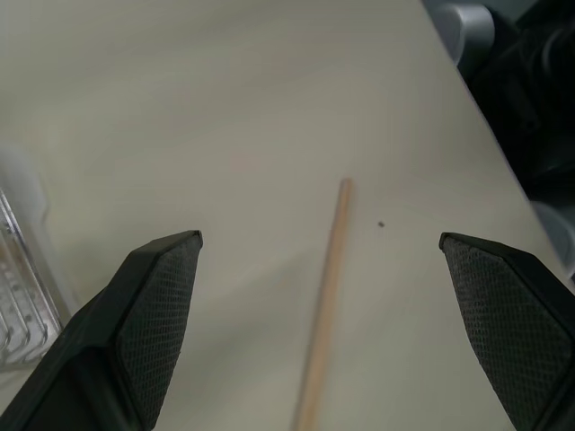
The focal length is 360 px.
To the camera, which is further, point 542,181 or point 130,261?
point 542,181

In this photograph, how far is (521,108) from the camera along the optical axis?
30.3cm

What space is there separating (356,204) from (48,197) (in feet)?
0.530

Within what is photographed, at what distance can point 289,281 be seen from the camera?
17.4 centimetres

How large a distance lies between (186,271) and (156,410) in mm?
31

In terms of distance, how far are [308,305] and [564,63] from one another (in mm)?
277

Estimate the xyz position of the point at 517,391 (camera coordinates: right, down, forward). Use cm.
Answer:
(4.6, 3.4, 7.0)

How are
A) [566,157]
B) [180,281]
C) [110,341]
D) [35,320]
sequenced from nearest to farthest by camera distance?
[110,341] < [180,281] < [35,320] < [566,157]

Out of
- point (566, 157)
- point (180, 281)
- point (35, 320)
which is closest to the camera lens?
point (180, 281)

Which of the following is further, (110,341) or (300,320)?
(300,320)

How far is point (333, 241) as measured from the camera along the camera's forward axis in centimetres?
18.1

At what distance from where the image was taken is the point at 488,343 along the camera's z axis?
0.263 feet

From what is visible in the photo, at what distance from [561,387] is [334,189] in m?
0.138

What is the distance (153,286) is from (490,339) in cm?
7.4

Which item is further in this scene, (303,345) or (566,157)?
(566,157)

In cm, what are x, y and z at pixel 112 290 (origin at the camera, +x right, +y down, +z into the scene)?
(-3.2, 1.3, 6.6)

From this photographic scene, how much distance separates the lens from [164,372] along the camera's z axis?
0.075 meters

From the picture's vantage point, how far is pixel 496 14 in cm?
33.4

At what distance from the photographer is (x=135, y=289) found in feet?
0.215

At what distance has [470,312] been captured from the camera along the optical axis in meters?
0.088

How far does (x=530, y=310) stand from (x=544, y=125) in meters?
0.293

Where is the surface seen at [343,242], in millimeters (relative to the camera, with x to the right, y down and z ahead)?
(29, 12, 180)

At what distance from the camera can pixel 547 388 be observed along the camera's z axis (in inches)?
2.45
